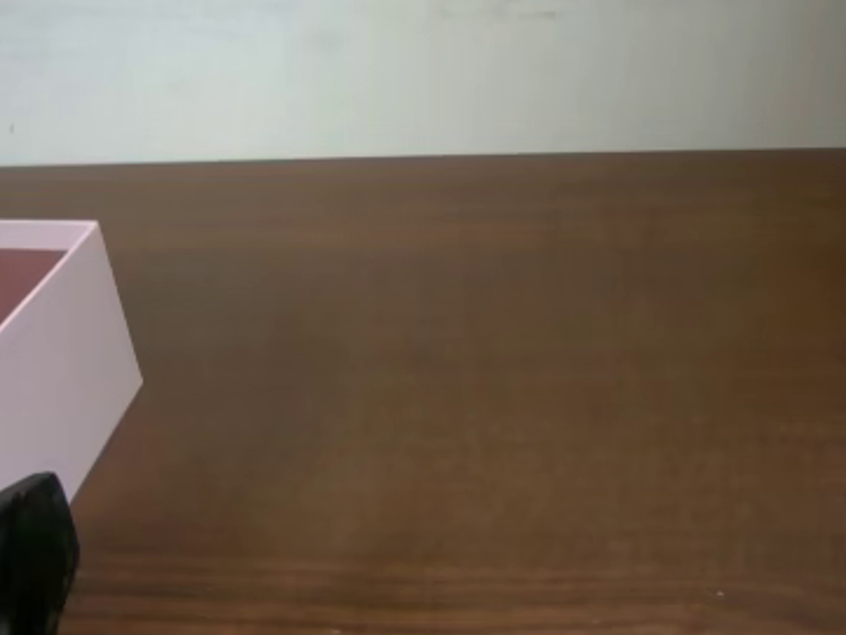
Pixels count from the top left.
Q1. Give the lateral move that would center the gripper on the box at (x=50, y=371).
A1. 15.4 centimetres left.

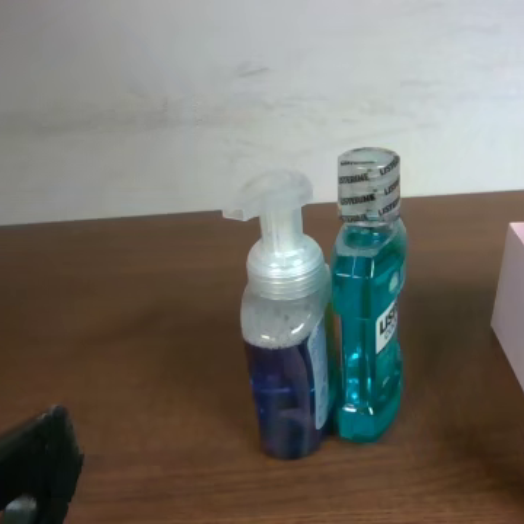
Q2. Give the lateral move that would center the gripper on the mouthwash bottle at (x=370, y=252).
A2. 3.2 centimetres right.

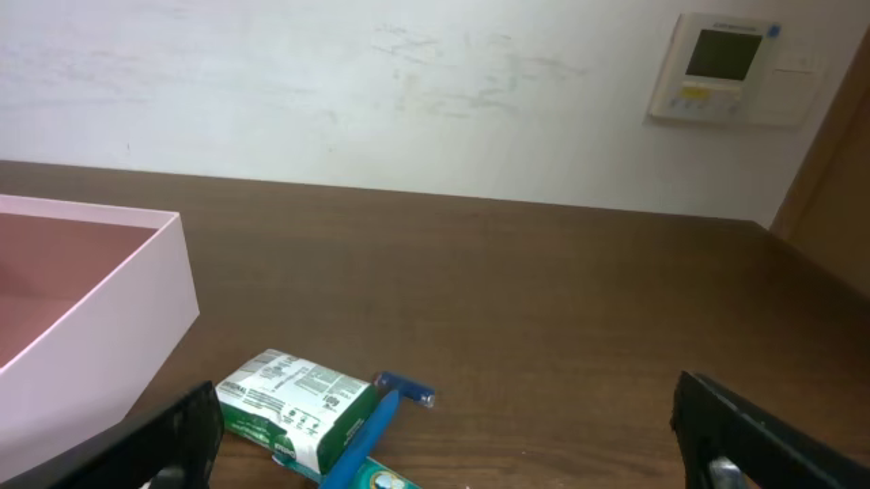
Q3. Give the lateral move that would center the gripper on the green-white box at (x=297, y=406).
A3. 7.6 centimetres left.

